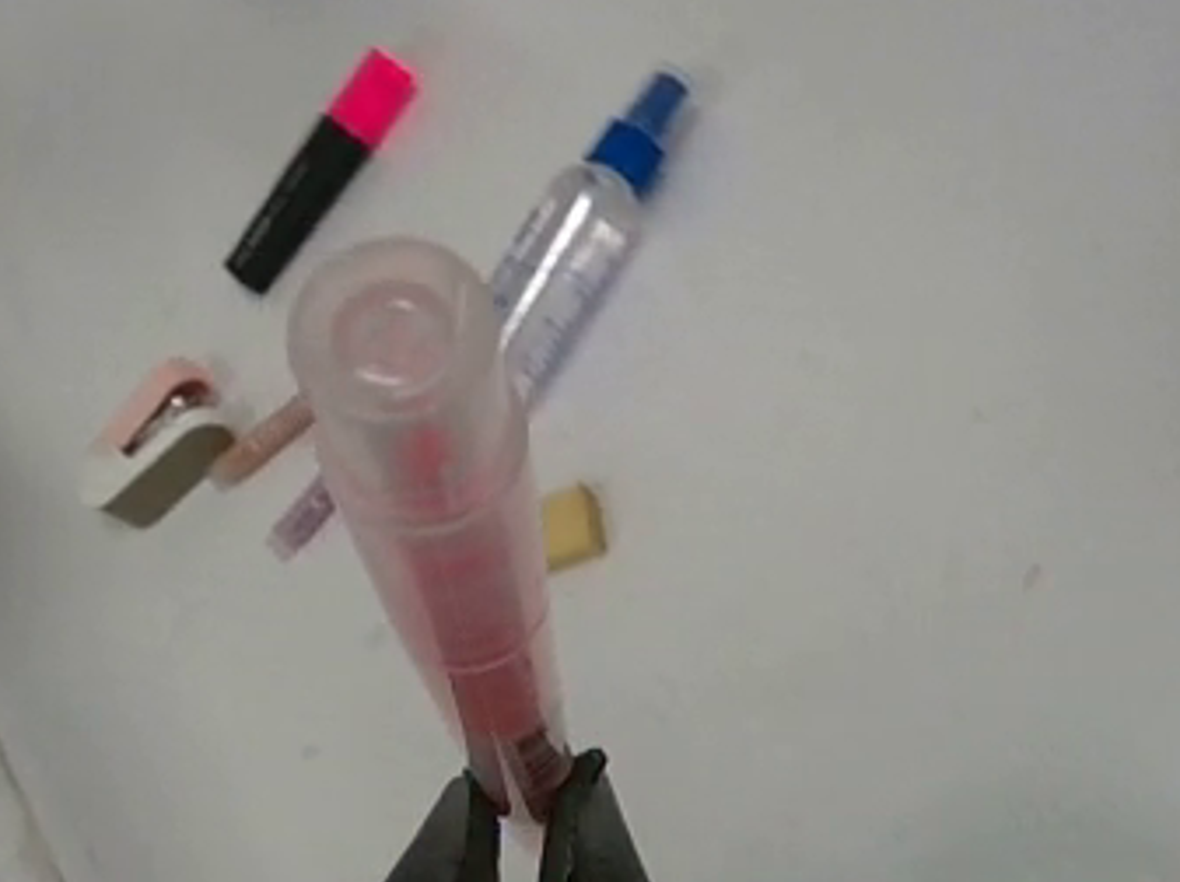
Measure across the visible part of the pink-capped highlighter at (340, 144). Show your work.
Physical span ≈ 10.3 cm
Endpoints: (243, 280), (398, 64)
Span in the image = sqrt((398 - 243)^2 + (280 - 64)^2) = 266 px
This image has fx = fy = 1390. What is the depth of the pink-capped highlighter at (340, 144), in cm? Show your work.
Distance from the camera = focal length * physical span / span in the image = 1390 * 10.3 / 266 = 53.8 cm
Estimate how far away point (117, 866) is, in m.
0.51
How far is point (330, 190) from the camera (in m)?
0.54
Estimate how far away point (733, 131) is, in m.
0.47
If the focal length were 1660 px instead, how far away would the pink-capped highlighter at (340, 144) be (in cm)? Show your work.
Distance from the camera = focal length * physical span / span in the image = 1660 * 10.3 / 266 = 64.3 cm
